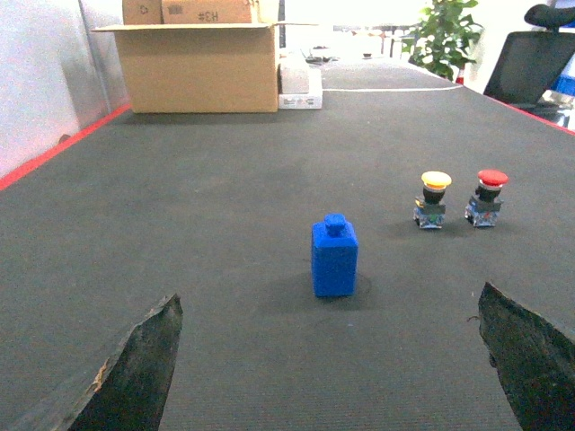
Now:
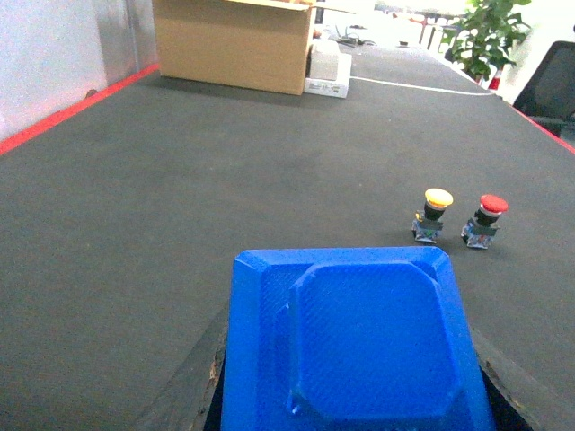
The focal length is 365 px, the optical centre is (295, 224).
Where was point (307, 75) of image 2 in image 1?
[280, 92]
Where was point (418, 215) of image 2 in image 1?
[418, 202]
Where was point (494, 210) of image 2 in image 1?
[495, 183]
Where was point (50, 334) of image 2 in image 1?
[40, 385]
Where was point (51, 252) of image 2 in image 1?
[35, 297]
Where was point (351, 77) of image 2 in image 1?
[324, 90]
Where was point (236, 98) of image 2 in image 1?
[212, 123]
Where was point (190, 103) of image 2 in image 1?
[166, 134]
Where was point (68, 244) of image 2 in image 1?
[53, 286]
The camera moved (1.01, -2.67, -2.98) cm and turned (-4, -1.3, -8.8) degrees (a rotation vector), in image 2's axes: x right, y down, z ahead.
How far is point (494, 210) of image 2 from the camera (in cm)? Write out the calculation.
Match in image 1: (495, 183)
Lens distortion: small
With the camera's turn undone = (495, 183) rotated by (4, 1.3, 8.8) degrees = (513, 189)
Parallax in y = 189 - 210 = -21 px
Pixels from centre = 189 - 224 = -35 px
Depth = (focal length · move down - pixels from centre · move ahead) / parallax = (365 · (-2.67) - (-35) · (-2.98)) / (-21) = (-974.55 - 104.3) / (-21) = -1078.85 / (-21) = 51.4 cm
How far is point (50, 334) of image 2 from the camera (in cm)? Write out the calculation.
Match in image 1: (40, 385)
Lens distortion: small
With the camera's turn undone = (40, 385) rotated by (4, 1.3, 8.8) degrees = (39, 315)
Parallax in y = 315 - 334 = -19 px
Pixels from centre = 315 - 224 = 91 px
Depth = (focal length · move down - pixels from centre · move ahead) / parallax = (365 · (-2.67) - 91 · (-2.98)) / (-19) = (-974.55 - (-271.18)) / (-19) = -703.37 / (-19) = 37.0 cm
